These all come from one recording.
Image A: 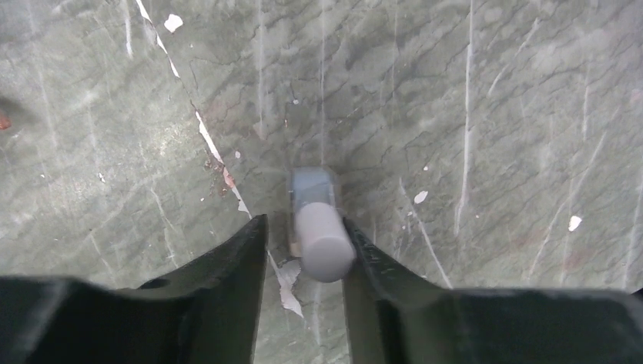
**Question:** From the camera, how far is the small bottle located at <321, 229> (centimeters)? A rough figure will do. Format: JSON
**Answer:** {"value_cm": 10}

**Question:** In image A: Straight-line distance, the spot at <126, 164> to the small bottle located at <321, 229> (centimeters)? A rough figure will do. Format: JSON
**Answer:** {"value_cm": 10}

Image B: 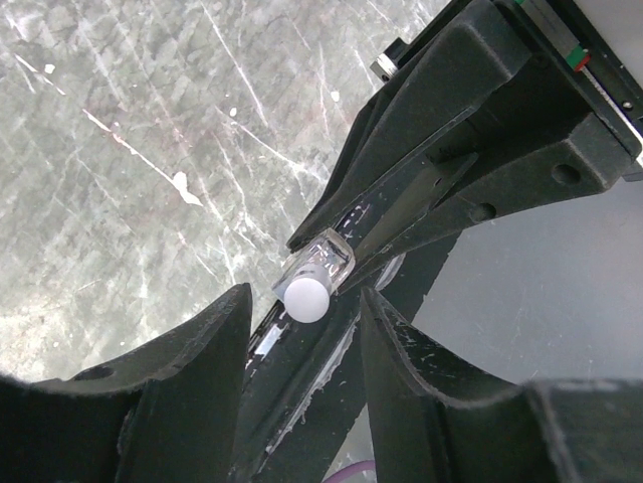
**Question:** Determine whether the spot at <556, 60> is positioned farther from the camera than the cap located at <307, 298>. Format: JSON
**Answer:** {"value": false}

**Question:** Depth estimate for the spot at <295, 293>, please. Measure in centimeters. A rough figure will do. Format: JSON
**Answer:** {"value_cm": 14}

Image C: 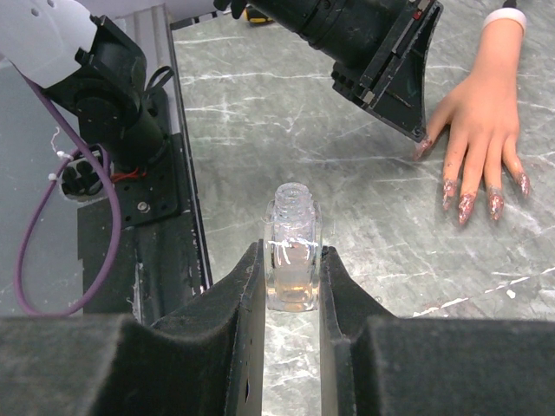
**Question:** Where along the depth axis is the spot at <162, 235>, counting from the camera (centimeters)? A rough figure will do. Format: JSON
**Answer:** {"value_cm": 41}

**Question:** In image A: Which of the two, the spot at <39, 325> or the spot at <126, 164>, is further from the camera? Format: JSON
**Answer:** {"value": "spot at <126, 164>"}

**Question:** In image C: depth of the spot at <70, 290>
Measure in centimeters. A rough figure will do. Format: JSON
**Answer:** {"value_cm": 39}

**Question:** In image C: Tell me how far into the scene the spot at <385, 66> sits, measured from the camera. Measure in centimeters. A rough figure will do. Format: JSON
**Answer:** {"value_cm": 30}

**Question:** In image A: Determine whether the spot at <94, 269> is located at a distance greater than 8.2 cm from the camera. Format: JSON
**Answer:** {"value": true}

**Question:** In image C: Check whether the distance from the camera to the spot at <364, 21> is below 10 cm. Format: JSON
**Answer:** {"value": false}

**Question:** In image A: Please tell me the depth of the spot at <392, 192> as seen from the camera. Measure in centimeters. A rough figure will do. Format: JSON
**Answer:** {"value_cm": 17}

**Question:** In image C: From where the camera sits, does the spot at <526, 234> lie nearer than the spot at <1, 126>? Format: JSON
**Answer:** {"value": true}

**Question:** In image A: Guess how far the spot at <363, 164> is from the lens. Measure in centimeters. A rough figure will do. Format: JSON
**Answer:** {"value_cm": 17}

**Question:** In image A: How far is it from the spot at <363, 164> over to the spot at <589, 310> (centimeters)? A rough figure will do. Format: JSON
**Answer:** {"value_cm": 14}

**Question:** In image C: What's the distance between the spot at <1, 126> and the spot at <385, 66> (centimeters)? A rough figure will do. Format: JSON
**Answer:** {"value_cm": 52}

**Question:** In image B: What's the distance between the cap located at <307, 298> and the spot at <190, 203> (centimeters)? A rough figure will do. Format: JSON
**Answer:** {"value_cm": 25}

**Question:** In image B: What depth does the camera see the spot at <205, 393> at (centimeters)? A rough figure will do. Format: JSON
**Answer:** {"value_cm": 9}

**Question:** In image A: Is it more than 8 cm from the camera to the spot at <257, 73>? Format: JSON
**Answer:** {"value": true}

